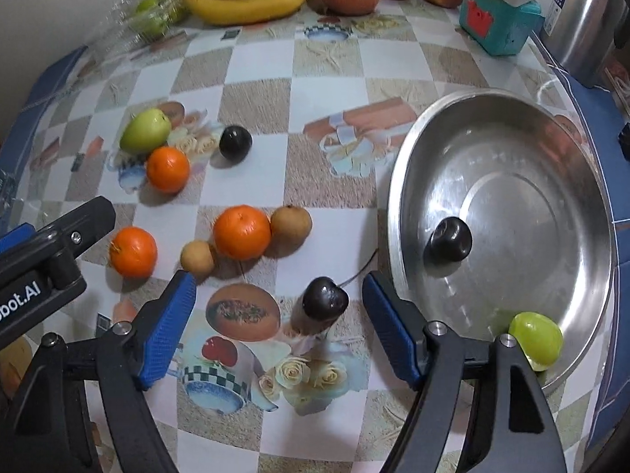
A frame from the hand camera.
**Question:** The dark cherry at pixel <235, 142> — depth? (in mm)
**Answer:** Maybe 198 mm.

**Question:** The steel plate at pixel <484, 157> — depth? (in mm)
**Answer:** Maybe 171 mm.

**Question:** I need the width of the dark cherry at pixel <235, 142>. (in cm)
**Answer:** Close to 2.4 cm.

